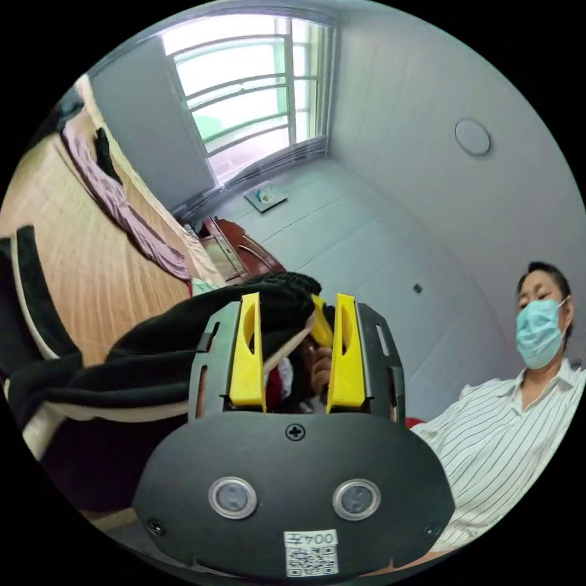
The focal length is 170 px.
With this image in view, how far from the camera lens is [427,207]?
1.90 m

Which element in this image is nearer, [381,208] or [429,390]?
[429,390]

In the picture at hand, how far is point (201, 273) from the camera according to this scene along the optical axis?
1.38m

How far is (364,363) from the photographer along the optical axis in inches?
2.93

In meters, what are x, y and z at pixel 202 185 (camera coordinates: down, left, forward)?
(-1.666, 1.368, 2.024)

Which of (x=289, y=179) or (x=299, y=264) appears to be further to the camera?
(x=289, y=179)

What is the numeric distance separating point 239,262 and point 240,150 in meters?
1.85

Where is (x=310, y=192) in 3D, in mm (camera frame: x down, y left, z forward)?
(-1677, -256, 2440)

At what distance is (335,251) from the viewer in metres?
2.10

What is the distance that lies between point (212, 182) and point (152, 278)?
2348 millimetres

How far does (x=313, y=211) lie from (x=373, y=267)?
116.6 cm

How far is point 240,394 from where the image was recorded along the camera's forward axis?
0.06 metres

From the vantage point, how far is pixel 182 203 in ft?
6.61

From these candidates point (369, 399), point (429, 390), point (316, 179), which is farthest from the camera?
point (316, 179)

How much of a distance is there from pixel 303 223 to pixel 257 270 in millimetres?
942

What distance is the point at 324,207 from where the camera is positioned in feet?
7.65

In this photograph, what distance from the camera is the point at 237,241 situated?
2134 mm

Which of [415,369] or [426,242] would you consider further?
[426,242]

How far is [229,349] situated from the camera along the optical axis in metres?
0.08

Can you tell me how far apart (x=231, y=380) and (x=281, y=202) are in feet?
9.07

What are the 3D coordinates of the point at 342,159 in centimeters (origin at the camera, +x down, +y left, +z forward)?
(-265.2, -91.3, 258.2)

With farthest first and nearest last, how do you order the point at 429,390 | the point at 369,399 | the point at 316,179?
1. the point at 316,179
2. the point at 429,390
3. the point at 369,399

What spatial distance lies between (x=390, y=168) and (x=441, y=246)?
1481 mm
